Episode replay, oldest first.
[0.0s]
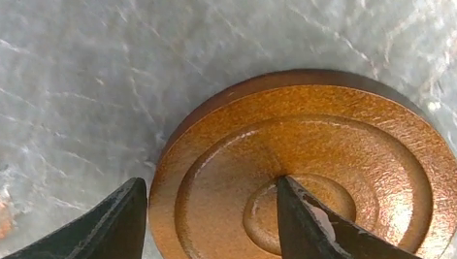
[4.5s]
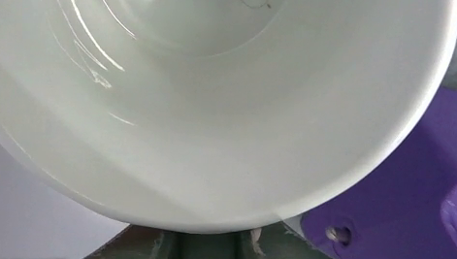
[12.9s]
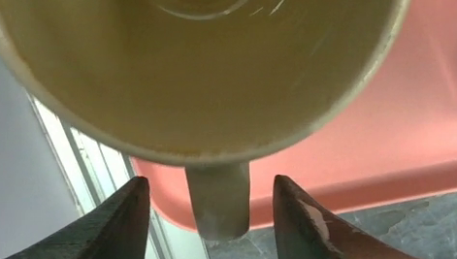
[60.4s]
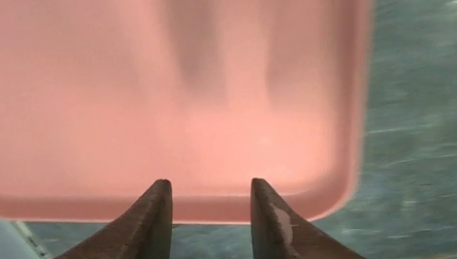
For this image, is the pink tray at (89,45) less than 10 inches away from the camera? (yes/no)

yes

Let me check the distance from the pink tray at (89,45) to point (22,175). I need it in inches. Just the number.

4.0

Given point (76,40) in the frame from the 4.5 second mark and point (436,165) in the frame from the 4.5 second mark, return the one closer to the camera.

point (76,40) in the frame from the 4.5 second mark

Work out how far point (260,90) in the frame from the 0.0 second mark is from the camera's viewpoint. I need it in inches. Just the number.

5.1

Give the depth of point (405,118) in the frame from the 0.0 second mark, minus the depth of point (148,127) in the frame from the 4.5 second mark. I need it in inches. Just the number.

0.9

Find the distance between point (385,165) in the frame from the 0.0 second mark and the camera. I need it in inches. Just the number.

5.5

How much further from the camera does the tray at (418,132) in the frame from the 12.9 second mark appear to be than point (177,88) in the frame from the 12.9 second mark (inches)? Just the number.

3.2

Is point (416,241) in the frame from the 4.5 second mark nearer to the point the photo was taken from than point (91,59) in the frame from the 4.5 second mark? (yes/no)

no

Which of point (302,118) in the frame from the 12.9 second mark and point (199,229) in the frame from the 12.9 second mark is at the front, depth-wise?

point (302,118) in the frame from the 12.9 second mark

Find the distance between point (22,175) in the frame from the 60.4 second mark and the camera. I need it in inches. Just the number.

8.8

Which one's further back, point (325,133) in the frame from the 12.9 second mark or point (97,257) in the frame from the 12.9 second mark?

point (325,133) in the frame from the 12.9 second mark

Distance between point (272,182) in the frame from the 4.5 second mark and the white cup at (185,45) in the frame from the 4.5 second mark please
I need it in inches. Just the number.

2.5

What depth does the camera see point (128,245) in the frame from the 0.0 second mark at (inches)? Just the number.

4.6

